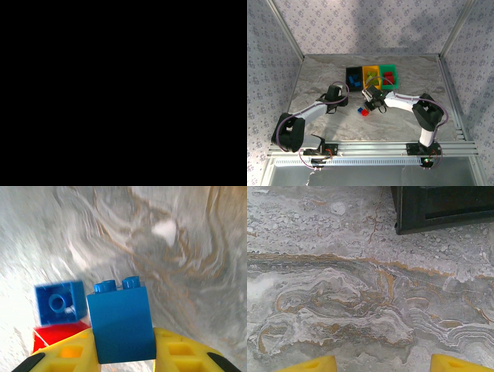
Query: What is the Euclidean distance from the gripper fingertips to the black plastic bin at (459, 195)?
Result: Measured from the fingertips, the black plastic bin at (459, 195) is 10.1 cm away.
